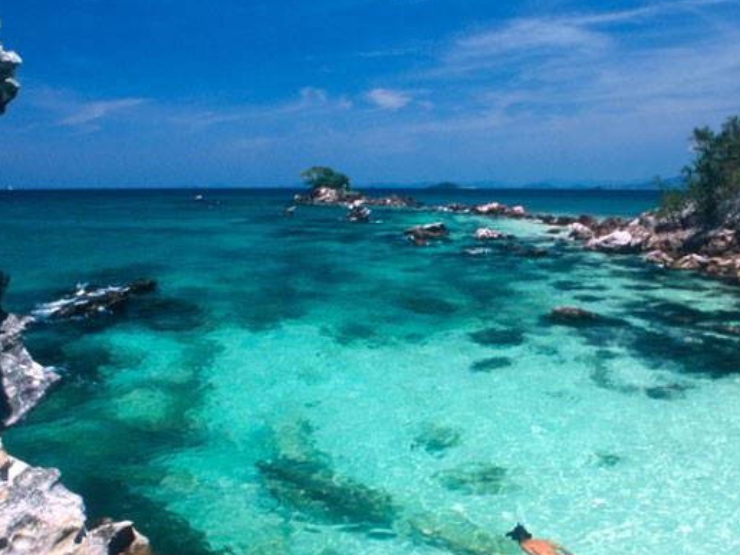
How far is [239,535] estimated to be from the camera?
345 inches

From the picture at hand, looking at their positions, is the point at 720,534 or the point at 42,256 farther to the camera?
the point at 42,256

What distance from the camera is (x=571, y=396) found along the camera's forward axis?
45.1 feet

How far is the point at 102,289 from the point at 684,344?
23744 mm

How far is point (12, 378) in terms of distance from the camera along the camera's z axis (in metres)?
4.66

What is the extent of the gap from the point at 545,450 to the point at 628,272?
2299 cm

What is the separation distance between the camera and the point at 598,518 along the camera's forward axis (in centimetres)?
890

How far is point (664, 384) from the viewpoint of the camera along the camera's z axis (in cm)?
1427

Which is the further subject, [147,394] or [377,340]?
[377,340]

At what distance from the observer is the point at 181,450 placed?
1151 cm

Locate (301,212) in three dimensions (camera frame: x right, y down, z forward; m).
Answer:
(-9.14, -8.57, 77.80)

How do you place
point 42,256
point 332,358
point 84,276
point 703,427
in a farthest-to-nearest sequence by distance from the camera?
point 42,256 > point 84,276 > point 332,358 > point 703,427

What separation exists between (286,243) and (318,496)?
121 ft

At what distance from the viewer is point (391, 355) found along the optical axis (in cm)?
1735

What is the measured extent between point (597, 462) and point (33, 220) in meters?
70.0

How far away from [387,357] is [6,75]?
13529 mm

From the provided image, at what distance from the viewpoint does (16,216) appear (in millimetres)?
72298

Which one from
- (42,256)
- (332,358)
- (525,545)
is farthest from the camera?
(42,256)

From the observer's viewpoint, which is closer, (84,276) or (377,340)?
(377,340)

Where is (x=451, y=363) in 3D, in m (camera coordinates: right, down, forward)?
(2.41, 2.53, 16.55)

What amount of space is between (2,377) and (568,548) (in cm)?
762

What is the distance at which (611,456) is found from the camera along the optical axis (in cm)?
1075

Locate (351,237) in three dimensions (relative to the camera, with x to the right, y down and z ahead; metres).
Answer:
(-1.53, -3.25, 49.05)
